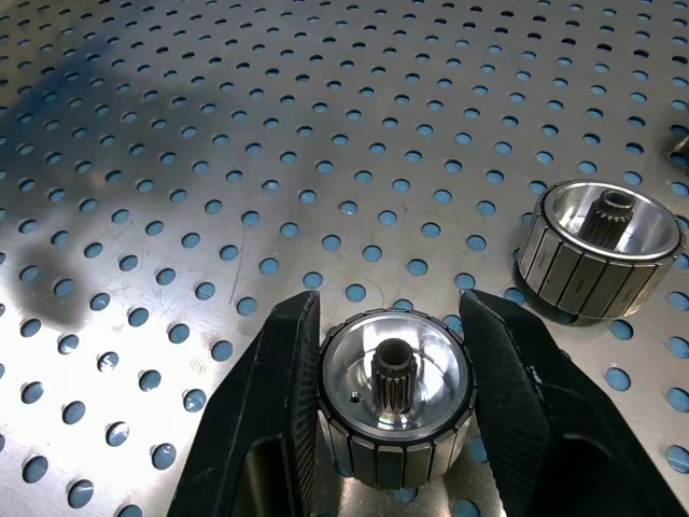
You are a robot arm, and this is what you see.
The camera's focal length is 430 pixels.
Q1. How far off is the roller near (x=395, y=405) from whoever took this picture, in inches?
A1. around 3 inches

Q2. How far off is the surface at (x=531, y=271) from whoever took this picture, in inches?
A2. around 5 inches

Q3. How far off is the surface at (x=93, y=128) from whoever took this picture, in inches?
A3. around 8 inches

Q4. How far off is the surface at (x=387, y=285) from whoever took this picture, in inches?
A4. around 6 inches

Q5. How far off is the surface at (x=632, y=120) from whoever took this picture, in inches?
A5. around 7 inches

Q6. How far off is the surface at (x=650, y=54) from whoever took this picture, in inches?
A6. around 8 inches

